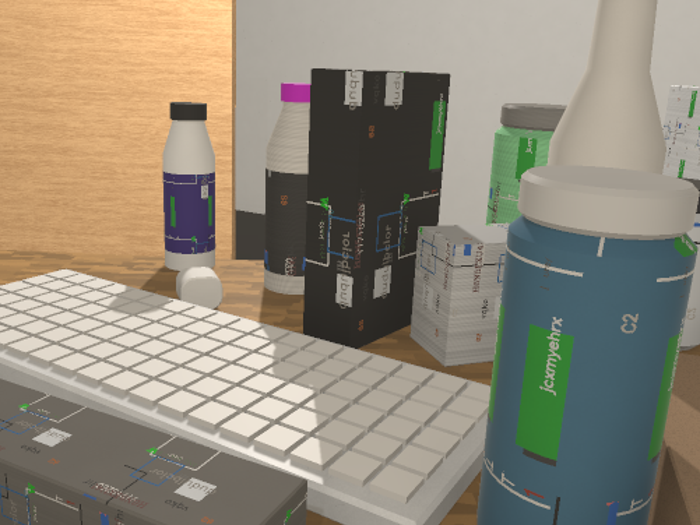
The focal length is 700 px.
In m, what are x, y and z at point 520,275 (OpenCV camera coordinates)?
(0.056, 0.004, 0.231)

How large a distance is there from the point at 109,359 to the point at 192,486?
0.160 metres

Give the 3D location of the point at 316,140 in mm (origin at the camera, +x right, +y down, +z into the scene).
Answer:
(-20, -74, 422)

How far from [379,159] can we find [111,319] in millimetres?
190

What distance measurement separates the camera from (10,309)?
1.447 feet

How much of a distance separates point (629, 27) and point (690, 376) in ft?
0.572

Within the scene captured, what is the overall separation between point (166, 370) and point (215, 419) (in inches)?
2.36

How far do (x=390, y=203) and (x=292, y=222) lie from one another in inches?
4.39

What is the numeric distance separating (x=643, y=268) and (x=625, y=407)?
0.150 ft

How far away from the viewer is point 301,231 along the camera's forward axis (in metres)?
0.529

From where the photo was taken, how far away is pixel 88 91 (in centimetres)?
215.1

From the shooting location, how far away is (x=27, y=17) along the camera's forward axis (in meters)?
2.089

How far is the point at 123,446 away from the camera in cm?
25.5

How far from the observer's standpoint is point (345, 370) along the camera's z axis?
0.373 metres

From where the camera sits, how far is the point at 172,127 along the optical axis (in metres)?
0.568

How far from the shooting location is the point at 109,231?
2.272 metres

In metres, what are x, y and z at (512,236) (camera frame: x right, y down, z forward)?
(0.054, -0.009, 0.236)

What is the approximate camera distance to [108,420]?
0.272 m
